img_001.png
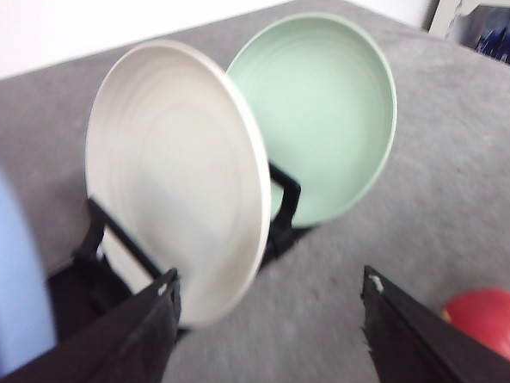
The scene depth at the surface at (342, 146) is 14.8 inches.
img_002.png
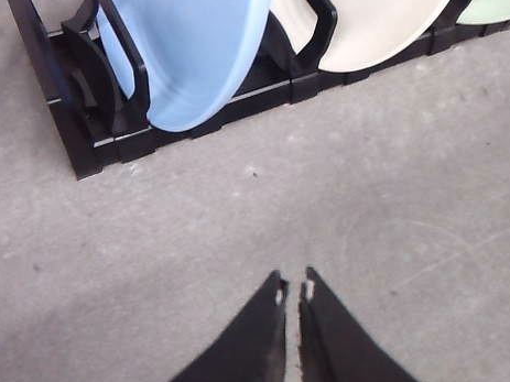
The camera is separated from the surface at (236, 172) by 13.9 inches.
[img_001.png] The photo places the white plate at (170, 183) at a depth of 13.0 inches.
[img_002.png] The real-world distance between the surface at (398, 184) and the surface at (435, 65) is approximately 5.1 inches.
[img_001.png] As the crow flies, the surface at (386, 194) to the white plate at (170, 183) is 10.3 inches.
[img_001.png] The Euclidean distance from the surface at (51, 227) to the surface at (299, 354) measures 10.5 inches.
